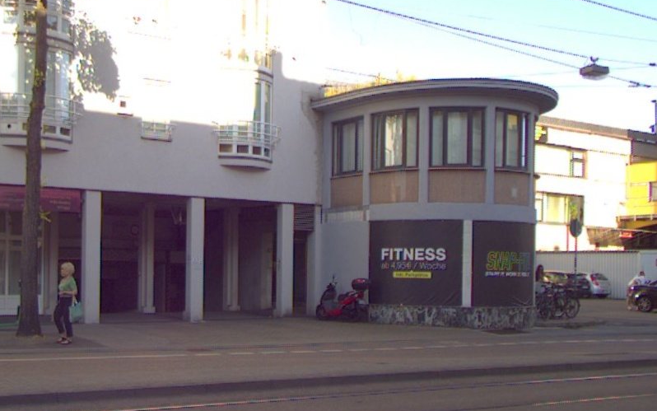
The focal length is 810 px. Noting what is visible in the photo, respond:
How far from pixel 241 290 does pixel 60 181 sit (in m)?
9.79

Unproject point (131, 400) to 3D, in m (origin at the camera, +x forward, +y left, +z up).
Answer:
(8.85, 2.22, -2.12)

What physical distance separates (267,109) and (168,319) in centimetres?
746

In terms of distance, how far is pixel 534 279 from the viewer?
27.9 metres

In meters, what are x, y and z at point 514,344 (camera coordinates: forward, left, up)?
(16.54, -3.53, -2.62)

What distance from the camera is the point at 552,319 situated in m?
25.3

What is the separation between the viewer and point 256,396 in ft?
31.3

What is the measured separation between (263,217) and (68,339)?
13056 mm

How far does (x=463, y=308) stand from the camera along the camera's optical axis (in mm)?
23710

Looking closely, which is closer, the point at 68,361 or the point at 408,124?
the point at 68,361

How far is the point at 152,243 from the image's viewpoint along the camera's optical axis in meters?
30.7

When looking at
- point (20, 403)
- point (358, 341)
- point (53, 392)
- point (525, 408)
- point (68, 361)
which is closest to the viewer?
point (20, 403)

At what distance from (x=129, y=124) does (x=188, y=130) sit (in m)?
1.97

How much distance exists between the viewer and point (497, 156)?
24.7 meters

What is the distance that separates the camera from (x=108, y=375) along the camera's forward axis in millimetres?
9764

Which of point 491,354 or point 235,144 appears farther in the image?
point 235,144

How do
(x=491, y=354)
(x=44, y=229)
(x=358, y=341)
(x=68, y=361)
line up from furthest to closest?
(x=44, y=229), (x=358, y=341), (x=491, y=354), (x=68, y=361)

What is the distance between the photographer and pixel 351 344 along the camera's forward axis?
52.6ft

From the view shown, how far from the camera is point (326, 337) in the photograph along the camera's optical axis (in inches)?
734

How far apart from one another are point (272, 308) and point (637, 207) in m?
40.0

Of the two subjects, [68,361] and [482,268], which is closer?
[68,361]

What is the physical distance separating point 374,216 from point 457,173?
259cm

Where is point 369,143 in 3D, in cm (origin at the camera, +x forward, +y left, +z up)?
(2504, -113, 174)
